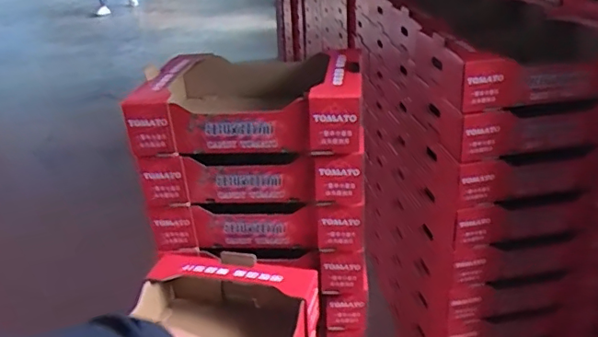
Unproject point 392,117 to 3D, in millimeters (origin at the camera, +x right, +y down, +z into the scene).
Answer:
(283, -155, 1698)

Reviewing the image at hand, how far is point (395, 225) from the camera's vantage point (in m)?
1.70

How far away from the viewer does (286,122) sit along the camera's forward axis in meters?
0.92

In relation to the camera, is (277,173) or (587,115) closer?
(277,173)

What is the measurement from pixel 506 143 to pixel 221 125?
57.7 centimetres

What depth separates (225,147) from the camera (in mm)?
959

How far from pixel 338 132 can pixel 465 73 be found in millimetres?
288

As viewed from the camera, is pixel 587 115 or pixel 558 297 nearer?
pixel 587 115

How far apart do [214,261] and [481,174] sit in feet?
1.83

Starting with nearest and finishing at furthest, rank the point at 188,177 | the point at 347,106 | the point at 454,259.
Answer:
the point at 347,106, the point at 188,177, the point at 454,259

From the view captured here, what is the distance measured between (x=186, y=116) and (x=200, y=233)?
0.808 ft

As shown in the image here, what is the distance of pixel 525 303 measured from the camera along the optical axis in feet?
4.21

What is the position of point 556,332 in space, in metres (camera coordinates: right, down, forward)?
(0.616, 0.394, 1.344)

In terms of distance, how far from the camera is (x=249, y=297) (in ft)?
3.63

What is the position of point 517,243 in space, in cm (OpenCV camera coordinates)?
(47.1, 16.2, 120.9)

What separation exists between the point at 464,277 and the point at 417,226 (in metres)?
0.26

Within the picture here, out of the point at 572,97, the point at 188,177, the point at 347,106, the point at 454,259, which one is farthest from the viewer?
the point at 454,259

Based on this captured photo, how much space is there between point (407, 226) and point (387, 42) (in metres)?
0.58

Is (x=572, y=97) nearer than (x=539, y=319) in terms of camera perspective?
Yes

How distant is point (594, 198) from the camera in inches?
46.83

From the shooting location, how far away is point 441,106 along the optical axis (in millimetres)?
1163

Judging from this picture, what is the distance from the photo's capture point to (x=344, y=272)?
1066 millimetres

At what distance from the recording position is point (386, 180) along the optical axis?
1.89 m
